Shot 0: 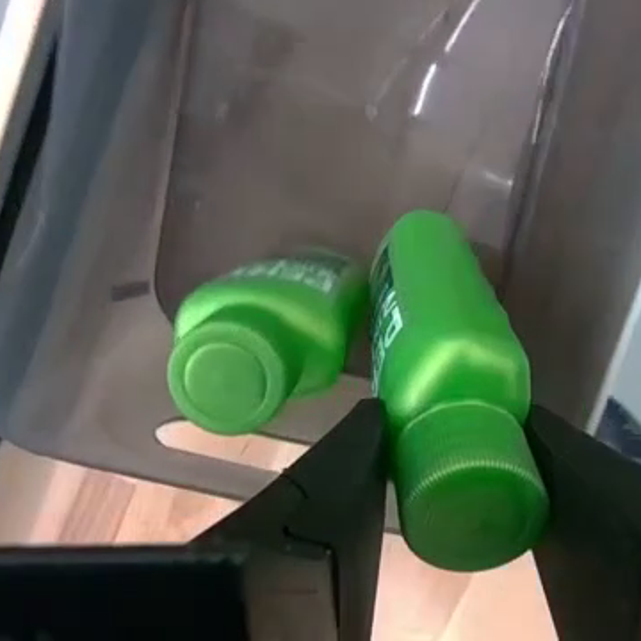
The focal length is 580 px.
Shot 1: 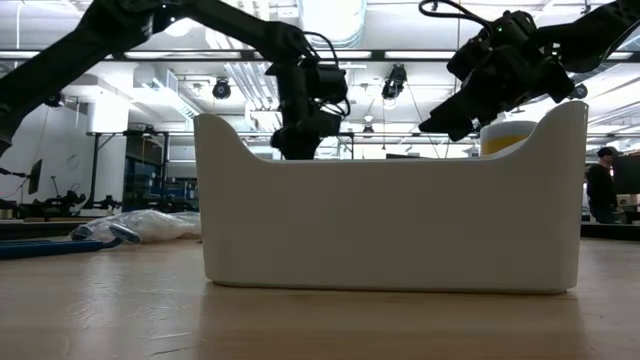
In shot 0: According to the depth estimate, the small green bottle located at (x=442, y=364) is 10 centimetres from the camera.
